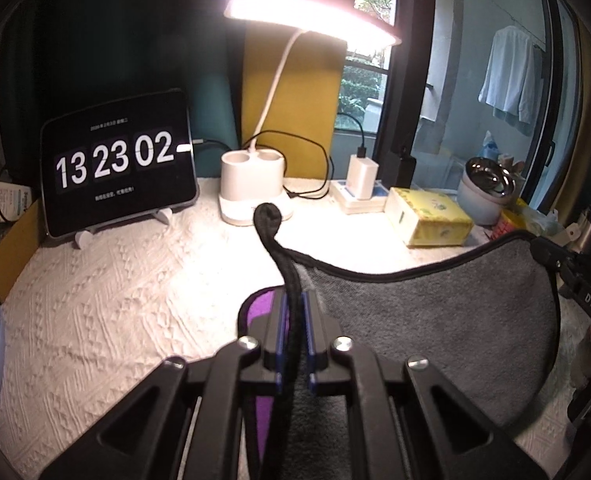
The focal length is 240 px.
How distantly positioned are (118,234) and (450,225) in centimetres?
46.5

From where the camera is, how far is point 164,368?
0.061 m

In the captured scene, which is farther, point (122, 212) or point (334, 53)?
point (122, 212)

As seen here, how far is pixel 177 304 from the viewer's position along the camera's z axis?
0.202 metres

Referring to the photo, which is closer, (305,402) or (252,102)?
(305,402)

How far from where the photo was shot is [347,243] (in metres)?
0.307

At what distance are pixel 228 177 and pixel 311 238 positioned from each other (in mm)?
142

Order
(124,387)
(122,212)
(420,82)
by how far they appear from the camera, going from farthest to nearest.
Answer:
(420,82) → (122,212) → (124,387)

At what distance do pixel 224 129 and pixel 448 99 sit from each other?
2.281 meters

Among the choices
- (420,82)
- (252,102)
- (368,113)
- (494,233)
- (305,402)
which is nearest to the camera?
(305,402)

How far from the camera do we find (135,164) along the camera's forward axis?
26.8cm

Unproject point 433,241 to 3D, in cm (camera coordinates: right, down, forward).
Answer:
(20.1, 0.2, 30.8)

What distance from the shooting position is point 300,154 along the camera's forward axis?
36.0cm

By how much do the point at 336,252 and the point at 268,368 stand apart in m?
0.229

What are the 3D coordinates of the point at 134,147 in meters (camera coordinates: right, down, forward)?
(-0.224, -0.129, 0.262)

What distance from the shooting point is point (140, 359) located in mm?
151

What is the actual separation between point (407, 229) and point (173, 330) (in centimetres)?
30.5

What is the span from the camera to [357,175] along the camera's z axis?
1.127 feet

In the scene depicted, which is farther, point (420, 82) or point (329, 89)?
point (420, 82)

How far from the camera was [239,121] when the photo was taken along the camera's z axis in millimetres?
334

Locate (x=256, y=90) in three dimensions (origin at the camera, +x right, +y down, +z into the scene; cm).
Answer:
(-5.4, -20.9, 28.6)

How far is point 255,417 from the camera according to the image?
12.7cm

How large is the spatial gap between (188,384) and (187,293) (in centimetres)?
16.9
